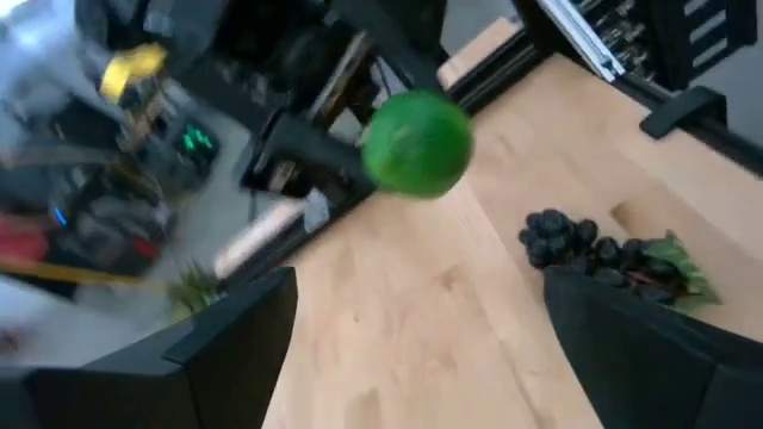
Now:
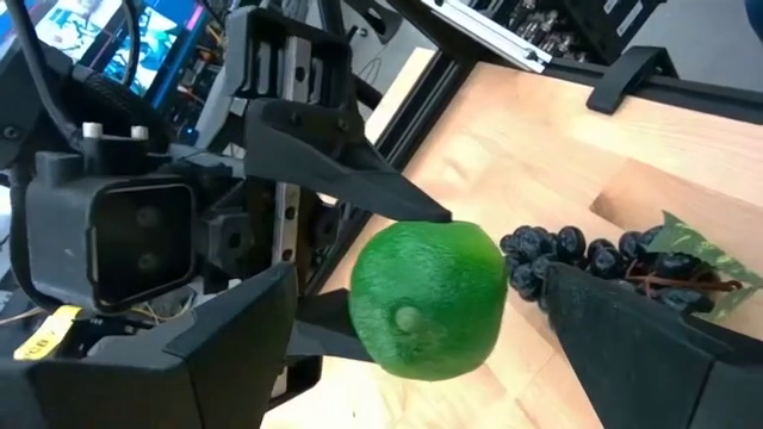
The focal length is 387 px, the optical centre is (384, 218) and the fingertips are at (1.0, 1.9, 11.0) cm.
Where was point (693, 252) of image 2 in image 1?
[676, 263]
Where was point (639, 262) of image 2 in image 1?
[633, 261]
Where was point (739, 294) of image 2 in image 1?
[695, 300]
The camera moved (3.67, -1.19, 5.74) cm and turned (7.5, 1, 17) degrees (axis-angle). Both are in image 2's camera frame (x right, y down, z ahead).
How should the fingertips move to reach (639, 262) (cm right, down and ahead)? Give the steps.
Match in image 1: (633, 261)
Lens distortion: small
With the camera's turn undone = (633, 261) rotated by (-7.5, -1, -17) degrees = (635, 237)
Disparity in y = 237 − 262 = -25 px
Pixels from centre = 237 − 218 = 19 px
Depth = (focal length × move down − pixels from centre × move ahead) ÷ disparity = (387 × (-1.19) − 19 × 5.74) ÷ (-25) = (-460.53 − 109.06) ÷ (-25) = -569.59 ÷ (-25) = 22.8 cm
Right of the camera ≈ 15.2 cm
Down from the camera ≈ 2.7 cm
Offset = (right, down, depth) − fingertips = (15.2, 2.7, 22.8) − (1.0, 1.9, 11.0) = (14.2, 0.8, 11.8) cm
Between the fingers? no
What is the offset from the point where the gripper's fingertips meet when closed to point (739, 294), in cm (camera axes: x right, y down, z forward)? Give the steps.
Match in image 1: (695, 300)
Lens distortion: small
With the camera's turn undone = (695, 300) rotated by (-7.5, -1, -17) degrees = (708, 256)
Disparity in y = 256 − 294 = -38 px
Pixels from centre = 256 − 218 = 38 px
Depth = (focal length × move down − pixels from centre × move ahead) ÷ disparity = (387 × (-1.19) − 38 × 5.74) ÷ (-38) = (-460.53 − 218.12) ÷ (-38) = -678.65 ÷ (-38) = 17.9 cm
Right of the camera ≈ 16.7 cm
Down from the camera ≈ 3.6 cm
Offset = (right, down, depth) − fingertips = (16.7, 3.6, 17.9) − (1.0, 1.9, 11.0) = (15.7, 1.7, 6.9) cm
Between the fingers? no
